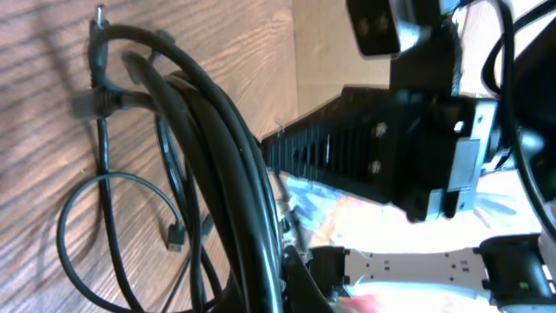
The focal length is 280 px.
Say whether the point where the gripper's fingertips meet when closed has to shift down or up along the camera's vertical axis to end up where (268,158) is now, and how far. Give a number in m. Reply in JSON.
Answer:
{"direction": "up", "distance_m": 0.033}

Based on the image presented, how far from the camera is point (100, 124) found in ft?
0.554

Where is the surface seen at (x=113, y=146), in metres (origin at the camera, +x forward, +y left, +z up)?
(0.185, 0.109, 0.007)

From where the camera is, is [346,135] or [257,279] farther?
[346,135]

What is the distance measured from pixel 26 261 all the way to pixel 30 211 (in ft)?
0.078

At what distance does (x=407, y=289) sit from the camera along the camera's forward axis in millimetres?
407

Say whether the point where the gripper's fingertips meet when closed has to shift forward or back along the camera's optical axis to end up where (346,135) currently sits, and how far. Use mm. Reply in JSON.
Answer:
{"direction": "forward", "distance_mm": 55}

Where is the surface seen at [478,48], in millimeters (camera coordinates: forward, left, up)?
(739, -528, 288)

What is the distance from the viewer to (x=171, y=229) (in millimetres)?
248

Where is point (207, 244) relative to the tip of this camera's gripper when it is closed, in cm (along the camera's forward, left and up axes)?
(22.7, 8.1, -6.6)

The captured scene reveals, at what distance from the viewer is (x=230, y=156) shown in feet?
0.225

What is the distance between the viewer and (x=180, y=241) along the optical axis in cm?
25.5

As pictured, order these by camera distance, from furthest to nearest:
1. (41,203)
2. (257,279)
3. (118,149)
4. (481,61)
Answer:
1. (481,61)
2. (118,149)
3. (41,203)
4. (257,279)

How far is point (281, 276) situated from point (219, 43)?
322mm

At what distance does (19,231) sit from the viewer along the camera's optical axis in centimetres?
13.2

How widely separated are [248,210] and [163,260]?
0.216m

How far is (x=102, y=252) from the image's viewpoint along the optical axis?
180 millimetres

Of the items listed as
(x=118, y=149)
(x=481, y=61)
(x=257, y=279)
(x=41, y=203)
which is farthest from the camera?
(x=481, y=61)

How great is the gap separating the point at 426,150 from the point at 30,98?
19.9cm

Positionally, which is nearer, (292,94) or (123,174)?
(123,174)

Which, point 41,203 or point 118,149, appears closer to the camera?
point 41,203

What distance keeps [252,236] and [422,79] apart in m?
0.148

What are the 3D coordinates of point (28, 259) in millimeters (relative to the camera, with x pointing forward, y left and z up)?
(137, 122, -50)

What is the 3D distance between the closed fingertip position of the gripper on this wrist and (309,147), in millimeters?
70

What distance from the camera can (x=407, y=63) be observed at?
171mm

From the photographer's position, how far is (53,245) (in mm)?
148

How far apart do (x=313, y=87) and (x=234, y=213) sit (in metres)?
0.841
